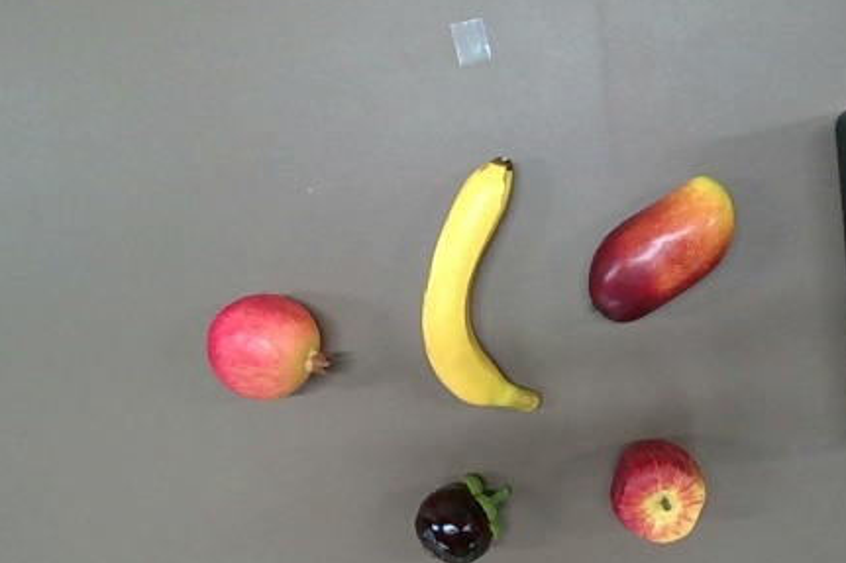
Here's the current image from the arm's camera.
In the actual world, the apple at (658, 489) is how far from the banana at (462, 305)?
7.6 inches
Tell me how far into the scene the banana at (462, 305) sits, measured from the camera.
21.6 inches
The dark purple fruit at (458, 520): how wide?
2.5 inches
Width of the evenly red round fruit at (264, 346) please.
3.1 inches
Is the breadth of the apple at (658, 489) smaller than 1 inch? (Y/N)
N
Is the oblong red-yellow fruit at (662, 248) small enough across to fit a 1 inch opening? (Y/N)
N
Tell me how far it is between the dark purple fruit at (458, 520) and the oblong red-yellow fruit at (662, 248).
9.8 inches
